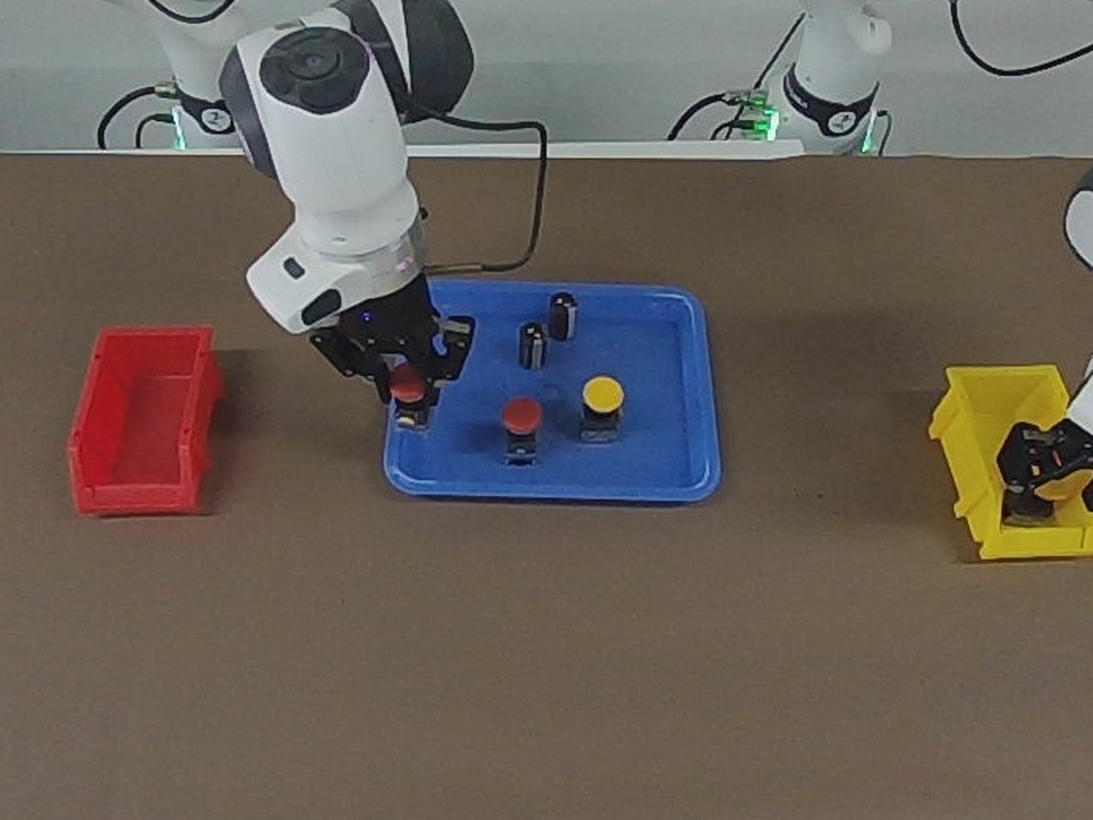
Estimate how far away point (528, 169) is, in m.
1.240
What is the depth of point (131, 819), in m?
0.788
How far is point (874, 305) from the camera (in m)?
1.106
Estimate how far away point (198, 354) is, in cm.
98.5
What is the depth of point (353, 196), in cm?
63.1
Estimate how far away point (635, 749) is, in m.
0.829
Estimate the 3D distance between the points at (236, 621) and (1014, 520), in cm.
73.0
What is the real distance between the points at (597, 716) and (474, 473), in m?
0.260
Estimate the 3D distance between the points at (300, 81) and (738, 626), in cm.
61.7
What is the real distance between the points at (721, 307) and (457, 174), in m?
0.372
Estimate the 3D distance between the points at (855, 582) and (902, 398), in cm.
22.0
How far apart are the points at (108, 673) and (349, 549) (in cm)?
23.3
